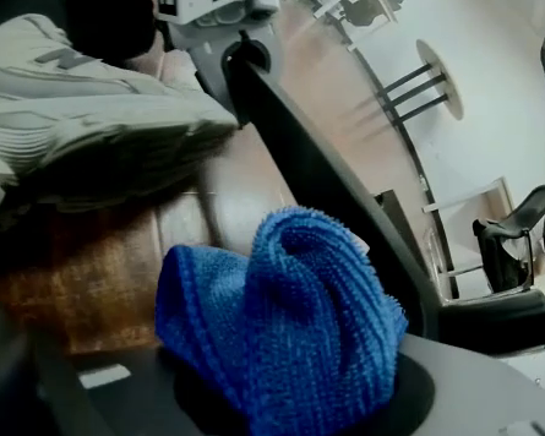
Q: What depth would a depth sensor at the camera report for the bunched blue cloth located at (285, 322)?
A: Roughly 5.9 centimeters from the viewpoint.
Q: Who is nearer to the camera, point (159, 175) or point (216, 82)?
A: I'd say point (159, 175).
Q: Tell me if point (403, 87) is nearer to the camera than 300 centimeters.
A: yes
Q: What's the depth to point (162, 129)?
A: Close to 9.0 centimeters.
